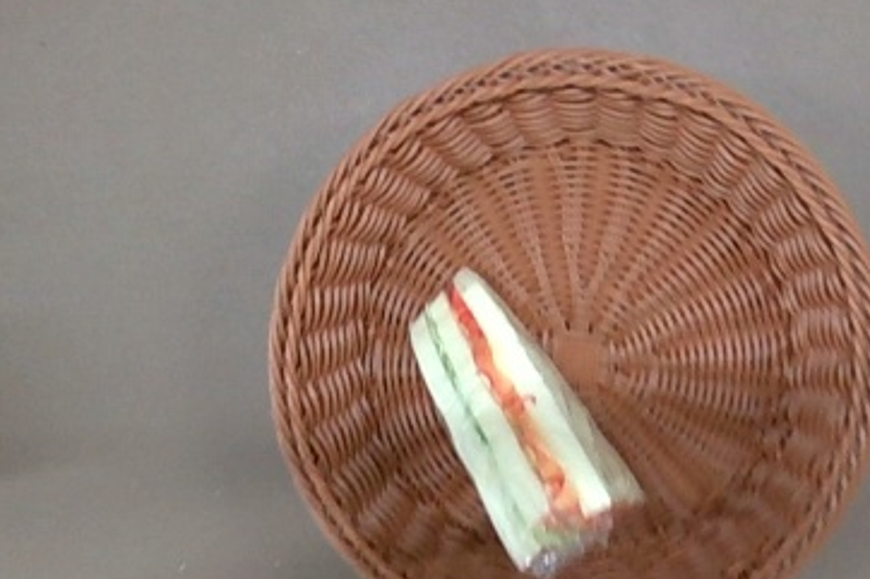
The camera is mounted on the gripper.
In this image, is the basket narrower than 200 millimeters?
No
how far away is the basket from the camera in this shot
465 millimeters
